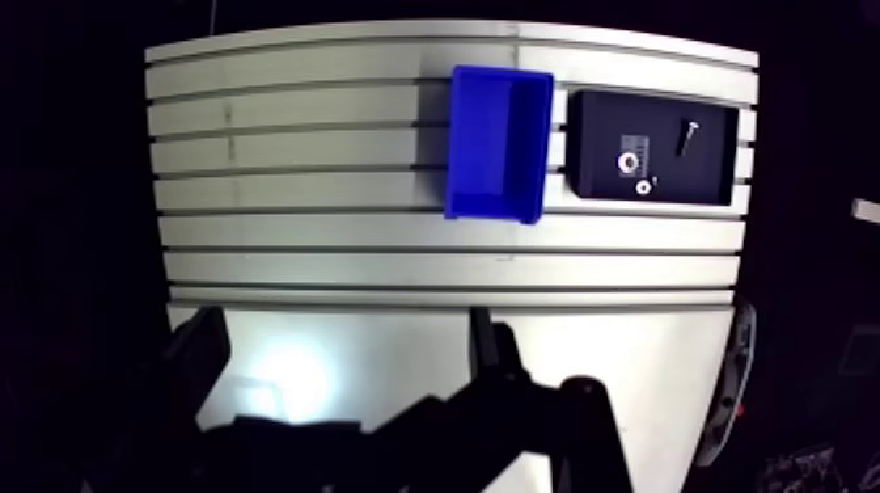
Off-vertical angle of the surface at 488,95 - 88°
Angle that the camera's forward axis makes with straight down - 15°
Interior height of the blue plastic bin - 71 mm
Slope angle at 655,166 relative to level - 1°
